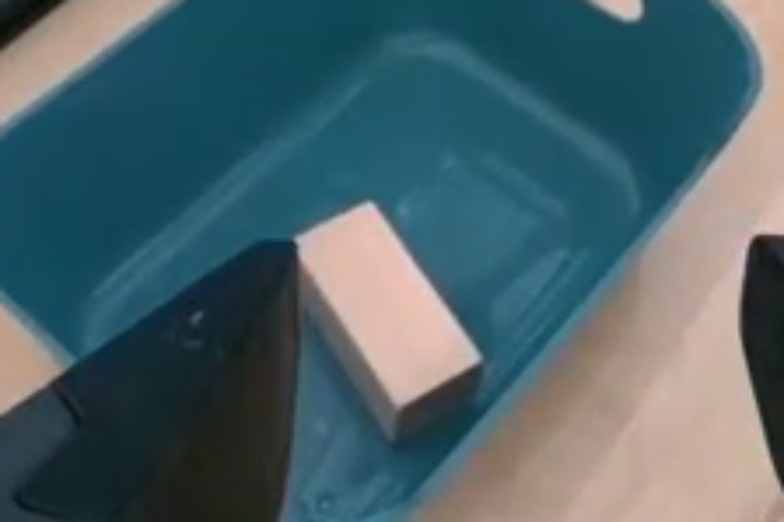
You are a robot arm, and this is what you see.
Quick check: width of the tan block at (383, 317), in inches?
Probably around 1.3in.
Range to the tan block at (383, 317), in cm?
32.6cm, roughly.
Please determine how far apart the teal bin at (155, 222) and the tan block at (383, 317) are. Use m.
Roughly 0.086m.
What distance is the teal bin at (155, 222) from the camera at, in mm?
It's roughly 363mm from the lens.
